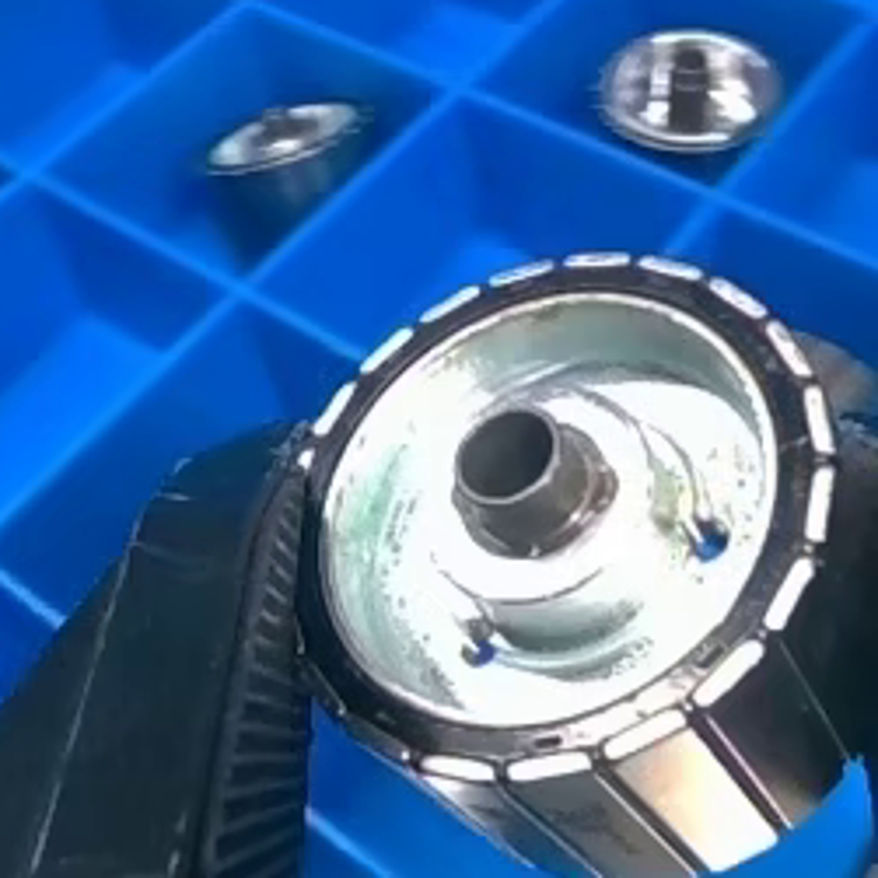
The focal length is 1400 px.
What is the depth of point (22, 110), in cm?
29.8
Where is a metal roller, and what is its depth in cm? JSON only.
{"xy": [575, 529], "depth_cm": 8.6}
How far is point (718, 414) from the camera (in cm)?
9.2
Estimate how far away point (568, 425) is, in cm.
9.0
